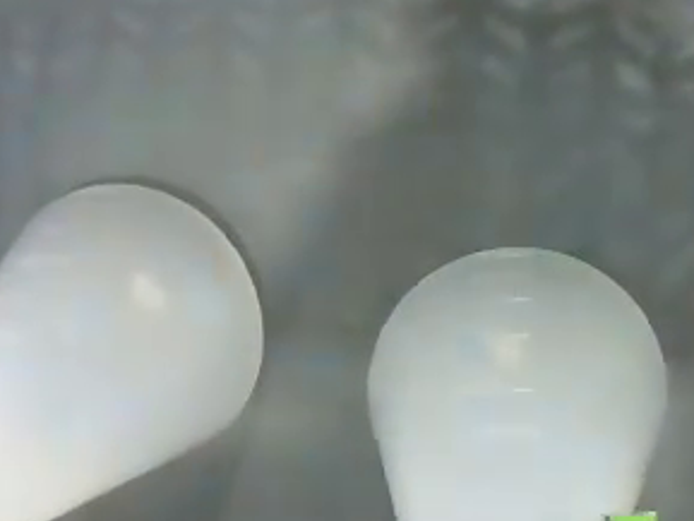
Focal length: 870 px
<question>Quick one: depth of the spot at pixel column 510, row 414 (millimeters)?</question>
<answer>The distance from the camera to the spot at pixel column 510, row 414 is 177mm.</answer>
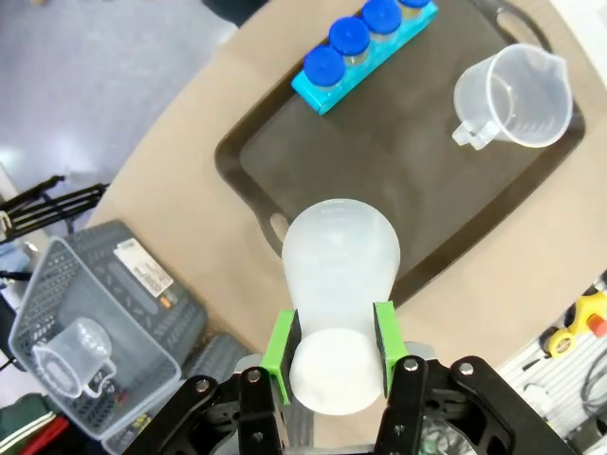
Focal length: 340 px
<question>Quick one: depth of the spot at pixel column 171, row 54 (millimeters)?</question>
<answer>The distance from the camera to the spot at pixel column 171, row 54 is 1195mm.</answer>
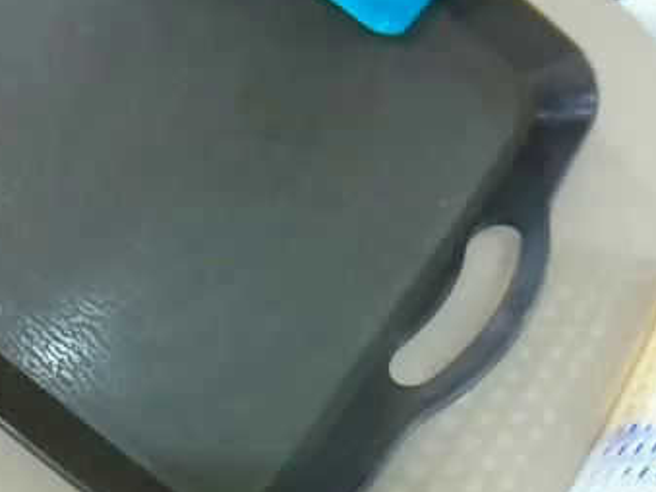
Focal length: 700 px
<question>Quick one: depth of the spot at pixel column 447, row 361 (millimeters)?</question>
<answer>The distance from the camera to the spot at pixel column 447, row 361 is 277mm.</answer>
